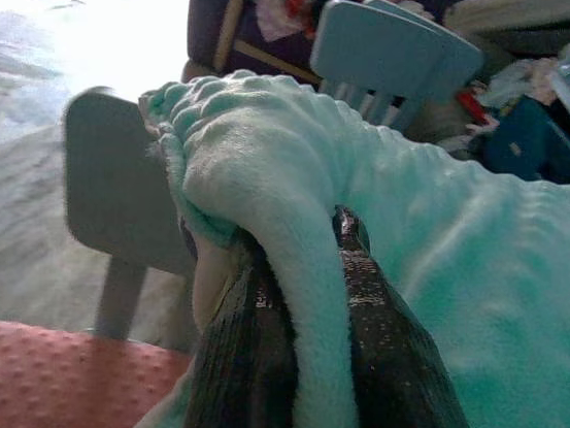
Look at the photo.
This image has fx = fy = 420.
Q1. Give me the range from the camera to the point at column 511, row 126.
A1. I'd estimate 105.5cm.

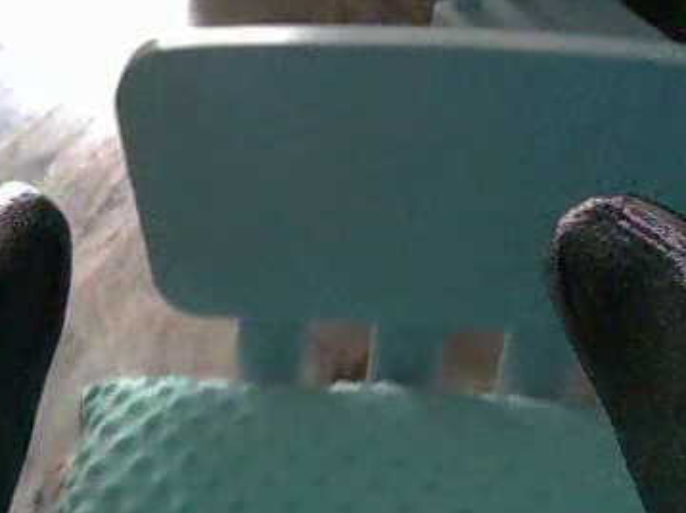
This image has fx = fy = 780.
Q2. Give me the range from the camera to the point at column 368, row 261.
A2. I'd estimate 48.2cm.

